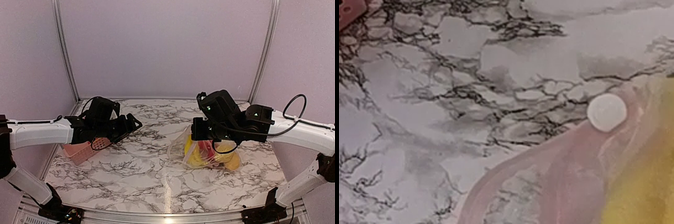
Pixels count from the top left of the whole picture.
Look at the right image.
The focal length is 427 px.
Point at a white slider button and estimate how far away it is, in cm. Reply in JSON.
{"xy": [607, 113], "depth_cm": 32.6}
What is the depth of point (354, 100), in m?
0.404
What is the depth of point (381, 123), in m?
0.385
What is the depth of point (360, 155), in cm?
37.7
